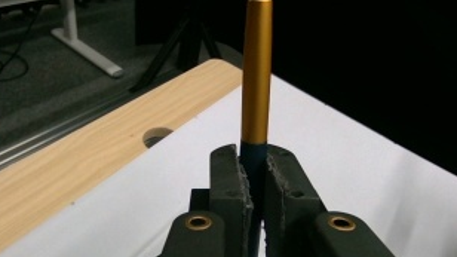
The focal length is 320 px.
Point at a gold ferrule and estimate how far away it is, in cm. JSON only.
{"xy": [257, 48], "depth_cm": 8.7}
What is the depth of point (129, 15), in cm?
206.3
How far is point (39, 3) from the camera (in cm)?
181.9
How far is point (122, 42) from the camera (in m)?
1.823
